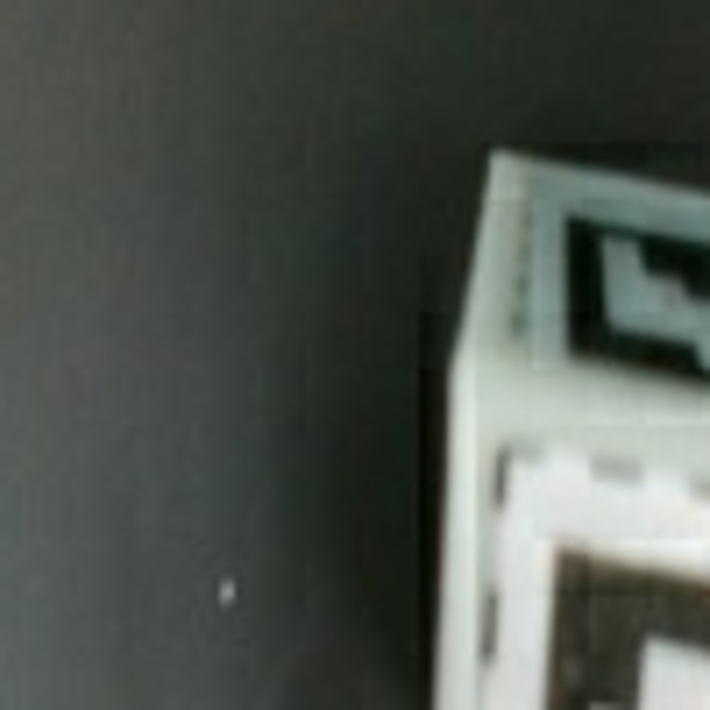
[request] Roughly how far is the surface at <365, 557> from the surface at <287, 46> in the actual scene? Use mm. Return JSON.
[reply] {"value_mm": 23}
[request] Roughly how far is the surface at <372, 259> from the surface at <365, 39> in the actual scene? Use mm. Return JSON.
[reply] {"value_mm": 9}
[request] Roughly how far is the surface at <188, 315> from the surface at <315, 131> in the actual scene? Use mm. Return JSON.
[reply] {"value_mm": 13}
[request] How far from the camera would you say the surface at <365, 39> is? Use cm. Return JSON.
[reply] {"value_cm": 8.1}
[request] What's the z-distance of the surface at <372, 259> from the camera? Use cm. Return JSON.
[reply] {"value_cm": 8.4}
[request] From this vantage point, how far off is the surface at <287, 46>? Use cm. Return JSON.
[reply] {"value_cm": 8.2}
